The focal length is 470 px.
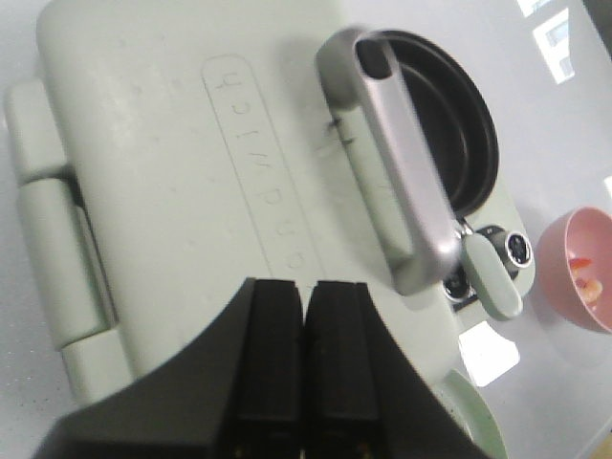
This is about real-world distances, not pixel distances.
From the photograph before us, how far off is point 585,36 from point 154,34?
0.770 meters

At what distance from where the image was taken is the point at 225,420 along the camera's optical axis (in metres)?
0.066

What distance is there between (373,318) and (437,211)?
0.124 m

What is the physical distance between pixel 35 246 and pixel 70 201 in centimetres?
2.6

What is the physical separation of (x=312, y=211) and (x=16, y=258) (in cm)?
17.8

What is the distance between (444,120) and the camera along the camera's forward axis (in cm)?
42.6

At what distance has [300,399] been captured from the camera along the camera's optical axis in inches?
3.00

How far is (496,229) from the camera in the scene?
404mm

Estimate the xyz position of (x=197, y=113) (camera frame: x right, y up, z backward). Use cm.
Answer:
(-5.4, 4.7, -23.2)

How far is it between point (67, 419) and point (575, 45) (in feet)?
2.806

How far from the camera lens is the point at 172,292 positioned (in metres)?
0.208

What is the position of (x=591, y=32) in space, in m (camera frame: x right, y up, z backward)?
(0.472, 0.292, -0.783)

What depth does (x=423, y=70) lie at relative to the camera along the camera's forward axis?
423 millimetres

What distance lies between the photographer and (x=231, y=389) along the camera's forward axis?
0.238 feet

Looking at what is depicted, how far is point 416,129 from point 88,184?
153mm

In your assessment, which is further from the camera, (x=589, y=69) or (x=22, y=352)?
(x=589, y=69)

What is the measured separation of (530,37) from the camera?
66.9 centimetres

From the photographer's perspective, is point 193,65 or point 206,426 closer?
point 206,426

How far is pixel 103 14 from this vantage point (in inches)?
9.03

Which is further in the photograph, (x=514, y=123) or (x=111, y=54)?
(x=514, y=123)

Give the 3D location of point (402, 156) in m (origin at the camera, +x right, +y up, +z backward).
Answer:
(0.043, 0.023, -0.213)

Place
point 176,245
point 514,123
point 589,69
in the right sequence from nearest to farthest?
point 176,245, point 514,123, point 589,69

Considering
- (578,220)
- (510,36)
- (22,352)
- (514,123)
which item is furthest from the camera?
(510,36)
